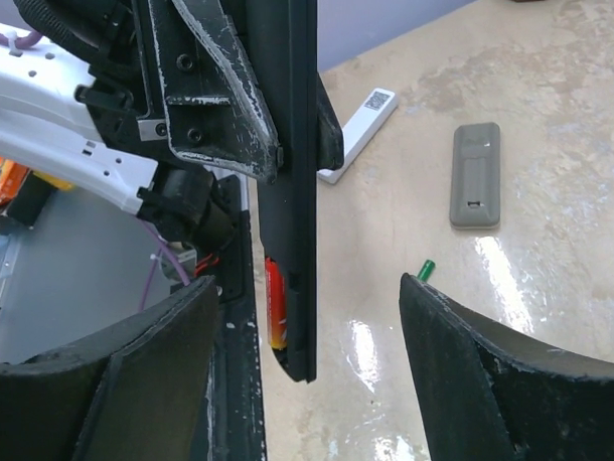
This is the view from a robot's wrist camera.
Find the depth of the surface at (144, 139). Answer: 18.1 cm
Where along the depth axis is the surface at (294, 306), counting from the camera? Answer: 14.8 cm
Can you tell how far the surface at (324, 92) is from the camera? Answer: 13.0 cm
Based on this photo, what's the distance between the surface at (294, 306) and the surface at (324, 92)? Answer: 7.7 cm
